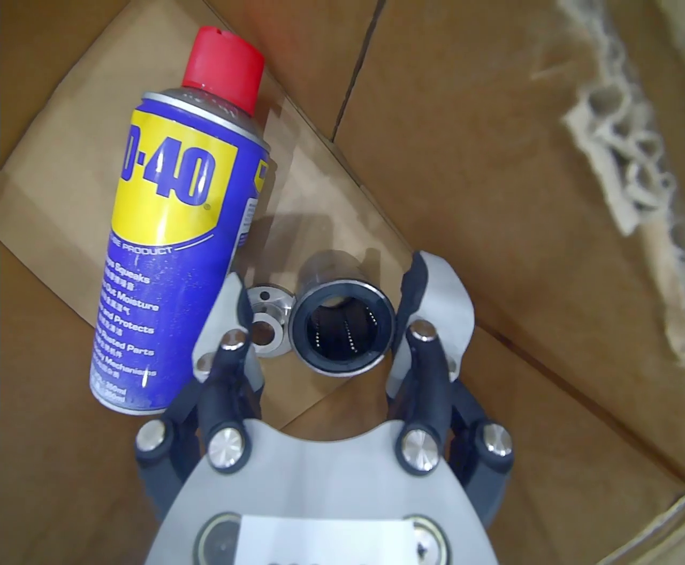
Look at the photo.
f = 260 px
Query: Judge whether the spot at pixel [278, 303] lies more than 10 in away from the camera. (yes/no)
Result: No
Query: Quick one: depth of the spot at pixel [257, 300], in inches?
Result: Roughly 7.1 in
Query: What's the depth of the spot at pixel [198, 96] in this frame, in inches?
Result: Roughly 4.1 in
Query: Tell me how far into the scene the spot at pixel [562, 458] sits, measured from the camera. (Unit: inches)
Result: Roughly 3.4 in
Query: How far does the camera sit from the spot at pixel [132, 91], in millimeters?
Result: Roughly 143 mm
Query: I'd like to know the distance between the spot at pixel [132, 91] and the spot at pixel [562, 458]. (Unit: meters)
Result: Roughly 0.281 m
